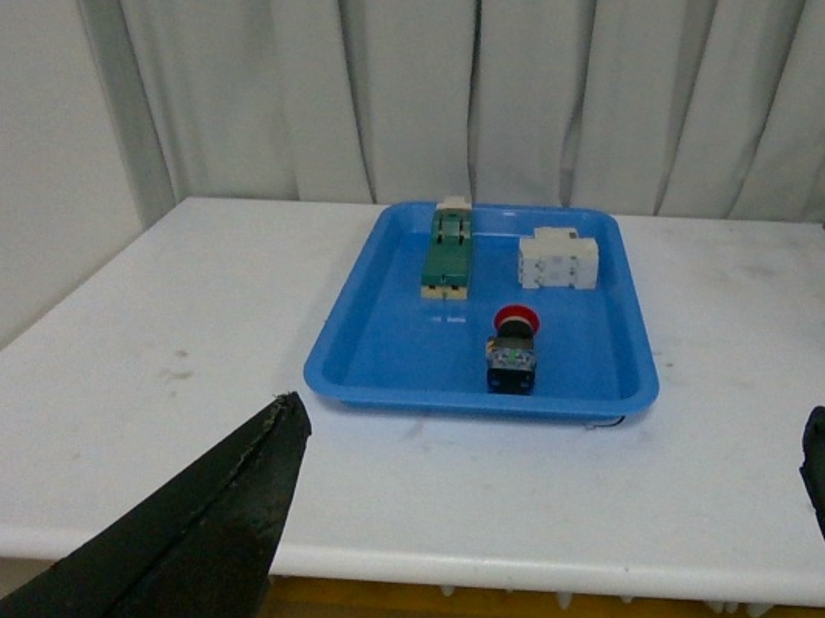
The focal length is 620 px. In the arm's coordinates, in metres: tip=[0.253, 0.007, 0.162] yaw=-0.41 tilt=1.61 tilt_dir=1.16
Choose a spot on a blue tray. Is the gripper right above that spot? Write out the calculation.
Blue tray: pixel (395, 349)
Where the gripper would land: below the picture
Error right in the picture ≈ -0.084 m
Error up in the picture ≈ 0.359 m
Picture right, in the arm's axes = (cos(yaw), sin(yaw)) = (cos(-0.41), sin(-0.41)) = (0.917, -0.399)
Picture up, in the arm's axes = (-sin(yaw), cos(yaw)) = (0.399, 0.917)
Move = error right · picture right + error up · picture up = -0.084 · (0.917, -0.399) + 0.359 · (0.399, 0.917) = (0.066, 0.363) m
New position = tip + move = (0.253, 0.007) + (0.066, 0.363) = (0.319, 0.370) m
Length of the move = √(0.066² + 0.363²) = 0.369 m
Lined up (within 0.02 m)? 0.369 ≥ 0.02, so no
